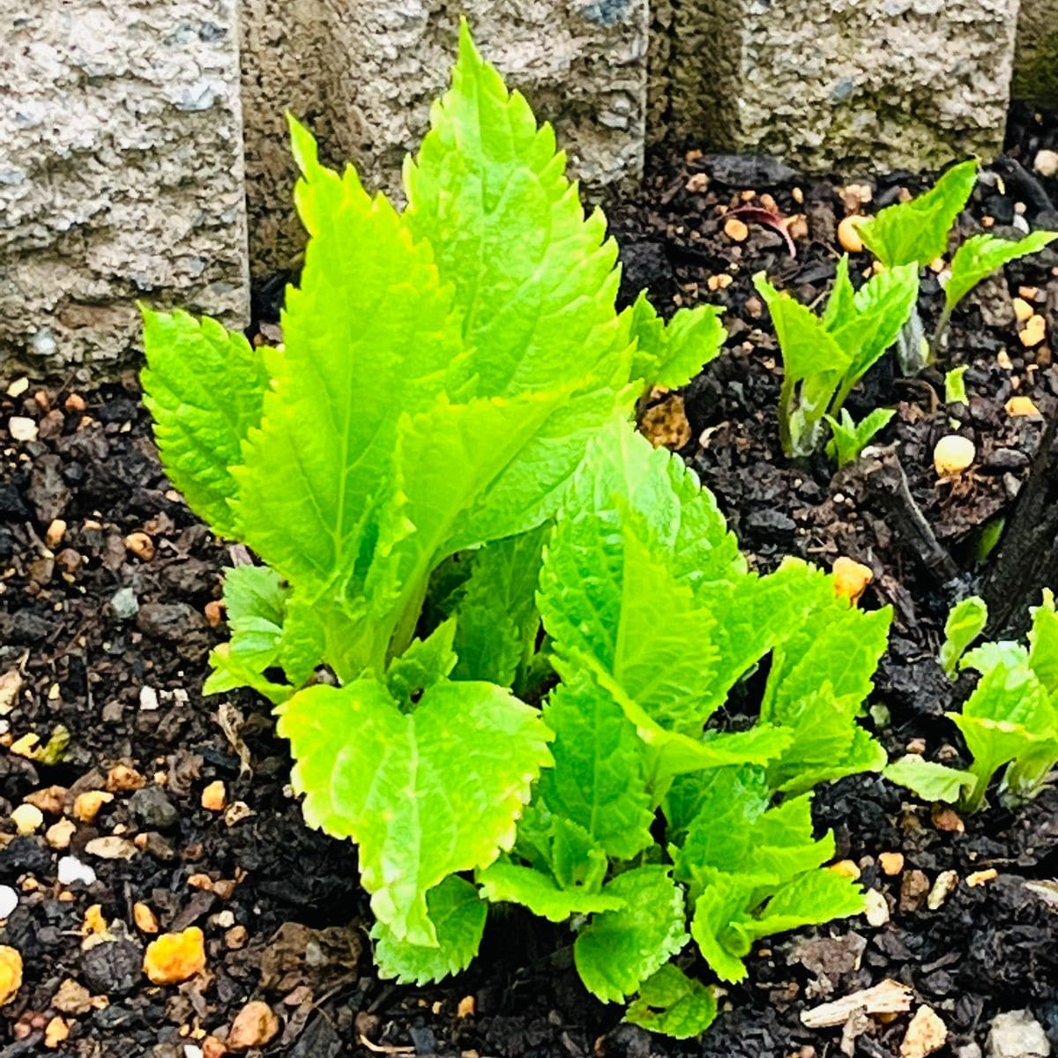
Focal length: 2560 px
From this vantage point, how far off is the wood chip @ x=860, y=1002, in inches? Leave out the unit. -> 26.4
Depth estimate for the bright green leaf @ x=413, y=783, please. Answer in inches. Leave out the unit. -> 23.7
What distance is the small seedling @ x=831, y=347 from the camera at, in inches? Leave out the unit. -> 30.2
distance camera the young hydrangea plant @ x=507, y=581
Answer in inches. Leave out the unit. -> 26.6
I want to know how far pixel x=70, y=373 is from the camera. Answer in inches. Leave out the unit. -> 32.0
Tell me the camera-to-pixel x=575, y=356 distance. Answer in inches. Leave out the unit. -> 25.3
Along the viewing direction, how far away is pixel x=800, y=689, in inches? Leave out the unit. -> 26.8
